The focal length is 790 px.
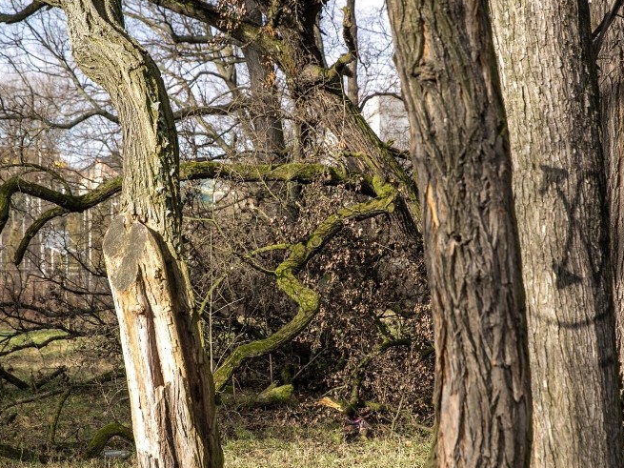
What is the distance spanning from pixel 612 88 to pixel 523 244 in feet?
6.04

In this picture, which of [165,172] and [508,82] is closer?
[165,172]

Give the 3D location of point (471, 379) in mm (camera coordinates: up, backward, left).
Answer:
(-518, -2850, -565)

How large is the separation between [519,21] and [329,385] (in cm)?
587

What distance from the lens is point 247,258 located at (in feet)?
28.0

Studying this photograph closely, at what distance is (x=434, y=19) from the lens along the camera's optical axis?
283cm

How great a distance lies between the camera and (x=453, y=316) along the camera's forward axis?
9.36 ft

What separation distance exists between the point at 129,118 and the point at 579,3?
2.89 m

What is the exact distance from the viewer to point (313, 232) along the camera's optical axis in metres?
8.45

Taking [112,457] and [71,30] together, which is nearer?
[71,30]

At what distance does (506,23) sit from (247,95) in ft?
16.6

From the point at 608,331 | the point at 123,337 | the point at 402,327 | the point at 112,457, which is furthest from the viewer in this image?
the point at 402,327

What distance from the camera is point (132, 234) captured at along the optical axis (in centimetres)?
406

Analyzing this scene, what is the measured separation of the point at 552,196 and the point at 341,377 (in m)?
5.15

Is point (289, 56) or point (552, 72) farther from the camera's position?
point (289, 56)

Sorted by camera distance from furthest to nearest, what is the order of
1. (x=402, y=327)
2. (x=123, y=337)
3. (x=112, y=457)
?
(x=402, y=327) > (x=112, y=457) > (x=123, y=337)

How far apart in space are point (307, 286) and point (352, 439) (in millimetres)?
1749

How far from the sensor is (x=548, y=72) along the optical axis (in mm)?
4908

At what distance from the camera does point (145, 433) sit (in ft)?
13.1

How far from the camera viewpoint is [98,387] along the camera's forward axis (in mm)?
10081

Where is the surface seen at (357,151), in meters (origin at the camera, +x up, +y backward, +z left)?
(0.91, -8.72, -0.50)

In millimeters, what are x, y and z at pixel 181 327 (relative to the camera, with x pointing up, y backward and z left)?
(-477, -4030, 666)

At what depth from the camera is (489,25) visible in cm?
292
